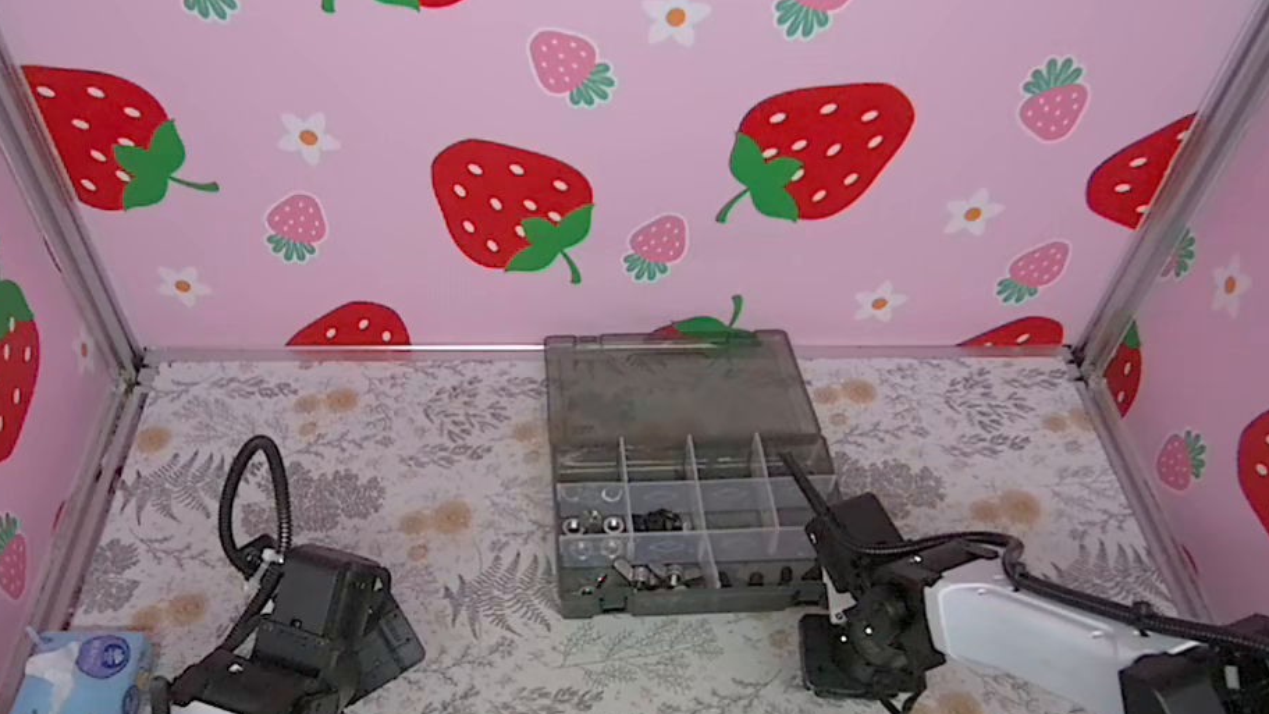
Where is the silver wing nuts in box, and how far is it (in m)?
(644, 579), 1.020 m
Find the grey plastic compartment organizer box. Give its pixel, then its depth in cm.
(685, 465), 112.3 cm
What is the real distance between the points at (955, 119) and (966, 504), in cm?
40.4
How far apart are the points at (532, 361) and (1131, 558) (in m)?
0.687
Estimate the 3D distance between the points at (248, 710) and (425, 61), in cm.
66.2
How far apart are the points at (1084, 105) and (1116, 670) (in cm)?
73.6
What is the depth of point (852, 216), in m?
1.128
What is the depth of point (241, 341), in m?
1.264
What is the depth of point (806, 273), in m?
1.188
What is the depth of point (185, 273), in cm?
118.0
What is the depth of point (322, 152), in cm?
106.6
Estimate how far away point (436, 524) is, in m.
1.086
